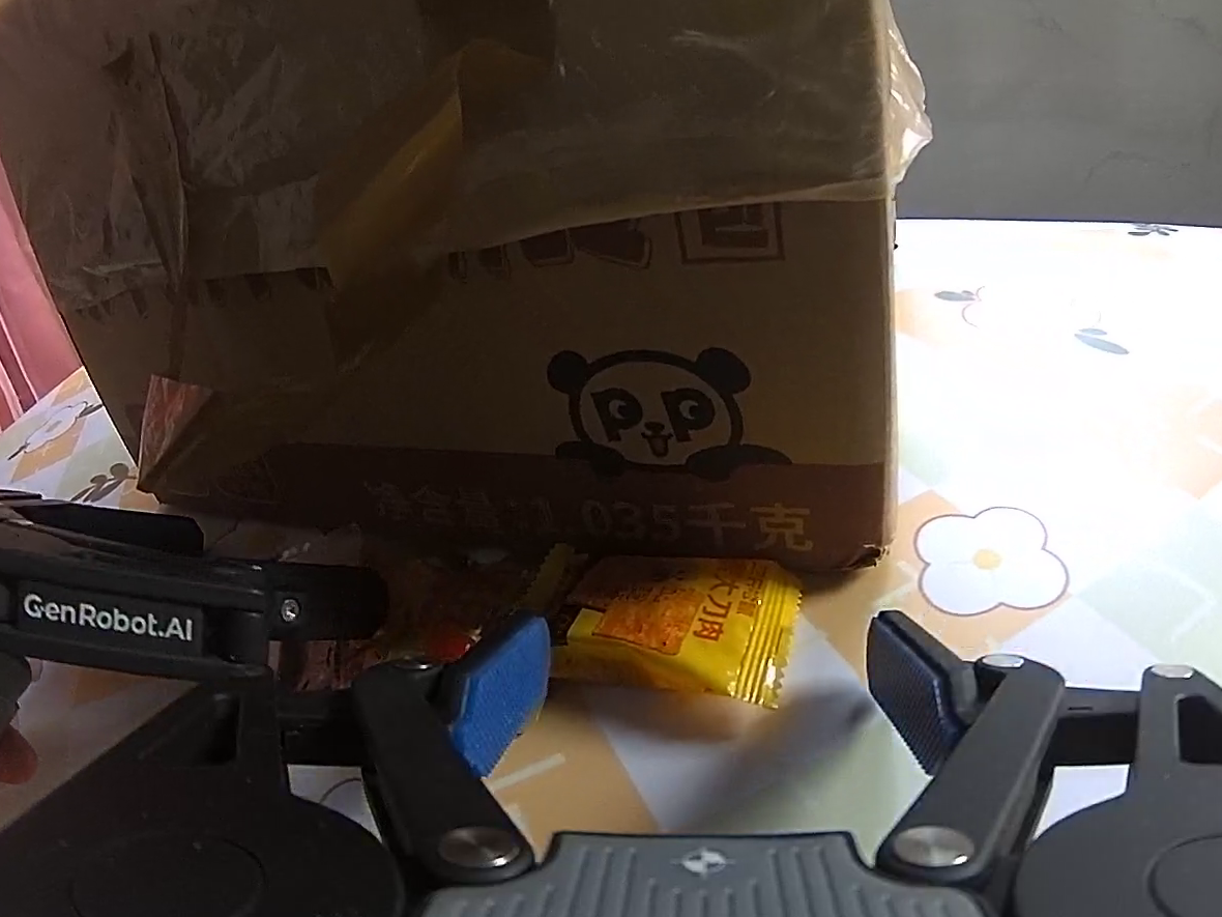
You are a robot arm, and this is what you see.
The yellow snack packet — real length? Round it.
Roughly 2 inches.
Give an estimate of the distance between the big cardboard box located at x=269, y=85 and the yellow snack packet located at x=666, y=623. Round it.
Roughly 6 inches.
